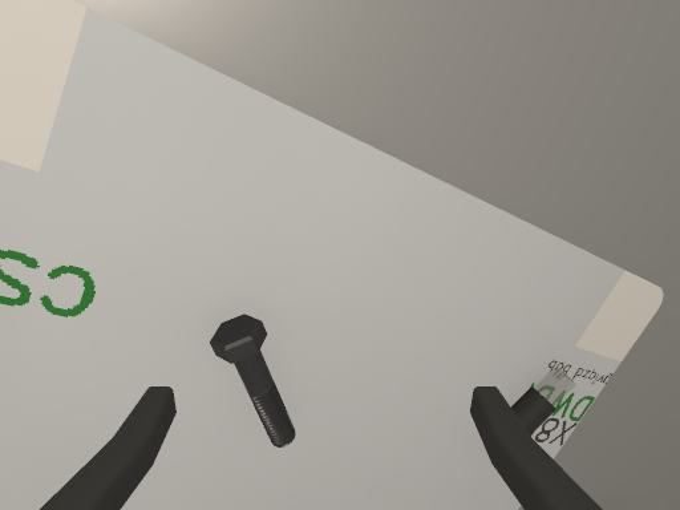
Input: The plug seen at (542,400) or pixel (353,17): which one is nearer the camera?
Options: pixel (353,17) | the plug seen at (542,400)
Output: pixel (353,17)
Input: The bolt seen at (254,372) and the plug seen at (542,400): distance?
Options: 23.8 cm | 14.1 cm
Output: 14.1 cm
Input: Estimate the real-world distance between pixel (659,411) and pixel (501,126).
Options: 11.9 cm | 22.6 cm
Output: 22.6 cm
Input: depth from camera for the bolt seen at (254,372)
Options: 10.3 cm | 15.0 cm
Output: 15.0 cm
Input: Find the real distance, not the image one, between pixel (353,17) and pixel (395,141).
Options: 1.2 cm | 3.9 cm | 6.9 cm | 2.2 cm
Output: 3.9 cm
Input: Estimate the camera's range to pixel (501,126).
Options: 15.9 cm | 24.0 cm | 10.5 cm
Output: 15.9 cm
